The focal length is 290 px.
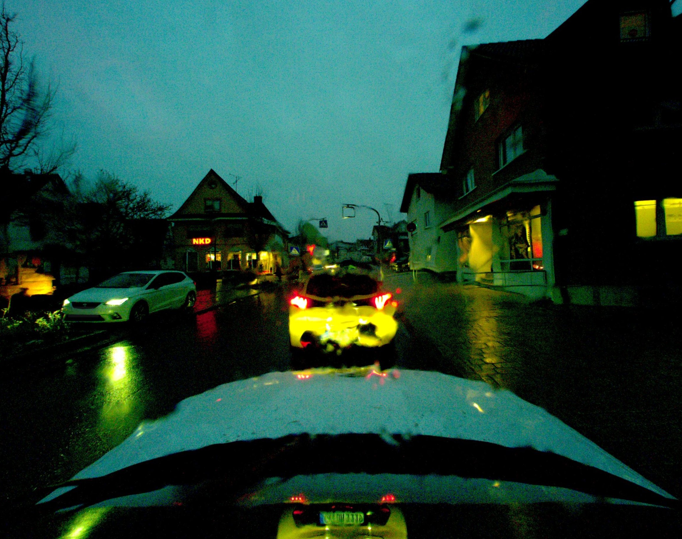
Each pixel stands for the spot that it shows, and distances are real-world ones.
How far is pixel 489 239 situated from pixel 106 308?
14621 millimetres

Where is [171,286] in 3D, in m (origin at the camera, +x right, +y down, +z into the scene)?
(-5.52, 0.53, 9.43)

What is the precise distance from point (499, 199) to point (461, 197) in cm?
652

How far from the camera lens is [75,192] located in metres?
5.93

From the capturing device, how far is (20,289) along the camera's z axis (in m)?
10.7

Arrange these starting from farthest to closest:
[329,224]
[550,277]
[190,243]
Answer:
[190,243], [329,224], [550,277]

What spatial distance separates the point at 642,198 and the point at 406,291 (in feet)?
27.5

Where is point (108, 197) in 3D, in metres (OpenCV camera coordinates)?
(-12.54, -3.84, 15.57)

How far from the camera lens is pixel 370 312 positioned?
4.44 meters

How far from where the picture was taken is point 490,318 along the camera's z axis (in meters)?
6.62

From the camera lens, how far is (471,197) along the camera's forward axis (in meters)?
14.1

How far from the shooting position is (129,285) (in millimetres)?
9146

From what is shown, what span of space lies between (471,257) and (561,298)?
566 cm

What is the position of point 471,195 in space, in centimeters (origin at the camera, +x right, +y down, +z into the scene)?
(663, -368, 1418)

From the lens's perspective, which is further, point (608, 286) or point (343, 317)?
point (608, 286)

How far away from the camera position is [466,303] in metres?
8.60

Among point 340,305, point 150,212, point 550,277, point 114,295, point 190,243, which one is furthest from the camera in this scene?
point 190,243

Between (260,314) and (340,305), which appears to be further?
(260,314)

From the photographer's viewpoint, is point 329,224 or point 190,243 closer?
point 329,224

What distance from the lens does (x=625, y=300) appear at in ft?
26.4

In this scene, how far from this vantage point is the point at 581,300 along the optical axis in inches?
321

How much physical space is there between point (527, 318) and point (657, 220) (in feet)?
19.2

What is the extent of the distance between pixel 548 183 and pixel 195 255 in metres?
34.9
